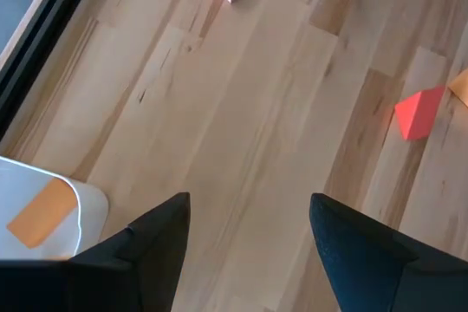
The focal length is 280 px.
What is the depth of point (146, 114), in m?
0.291
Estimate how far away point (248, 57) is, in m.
0.306
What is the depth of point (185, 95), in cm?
29.6
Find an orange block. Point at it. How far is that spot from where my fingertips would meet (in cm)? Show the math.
Where the fingertips would meet: at (255, 207), depth ≈ 11.0 cm
Orange block: at (33, 224), depth ≈ 25.5 cm
Ahead = object depth - fingertip depth = 25.5 - 11.0 = 14.5 cm
Right of the fingertips ≈ -19.0 cm
Down from the fingertips ≈ 4.2 cm
Straight-line distance = √(ahead² + right² + down²) = √(14.5² + (-19.0)² + 4.2²) = 24.3 cm
